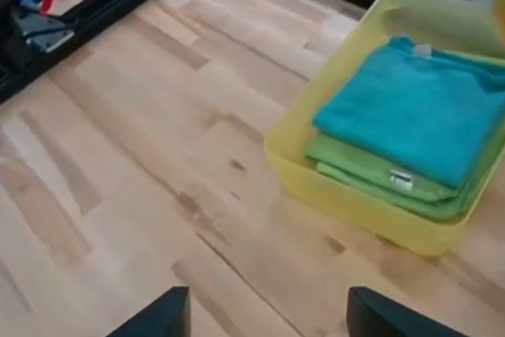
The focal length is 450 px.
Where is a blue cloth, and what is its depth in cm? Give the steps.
Pixel: (420, 107)
Edges: (356, 72), (491, 132)
Apparent size = √((491 − 356)² + (132 − 72)²) = 148 px
True size ≈ 14.8 cm
Depth = focal length × true size / apparent size = 450 × 14.8 / 148 = 45.0 cm
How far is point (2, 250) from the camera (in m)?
0.509
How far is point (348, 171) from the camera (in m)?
0.439
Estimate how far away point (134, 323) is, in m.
0.081
